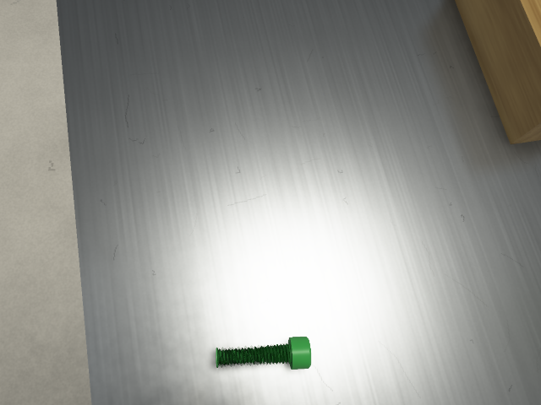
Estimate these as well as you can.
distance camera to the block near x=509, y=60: 6.2 inches
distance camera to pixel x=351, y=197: 6.0 inches
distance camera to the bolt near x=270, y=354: 5.0 inches
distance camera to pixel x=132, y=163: 5.9 inches
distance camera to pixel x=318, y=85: 6.5 inches
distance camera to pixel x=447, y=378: 5.4 inches
